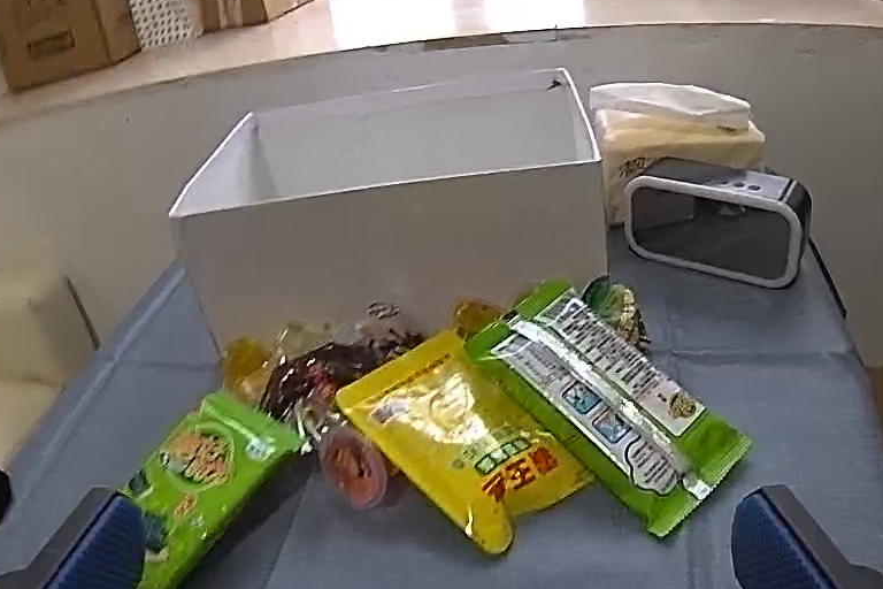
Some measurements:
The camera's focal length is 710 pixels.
Hit the pale plastic bag seen at (639, 120) from its left side, as seen in the image: would it move toward the picture's middle? No
Tap the yellow snack packet seen at (435, 417) on its left side, camera view. Does the yellow snack packet seen at (435, 417) end up closer or farther, relative to the yellow-green snack packet seen at (212, 463)? Farther
To put the yellow-green snack packet seen at (212, 463) dead centre, is aiming the camera a bit more to the right the correct fix? No
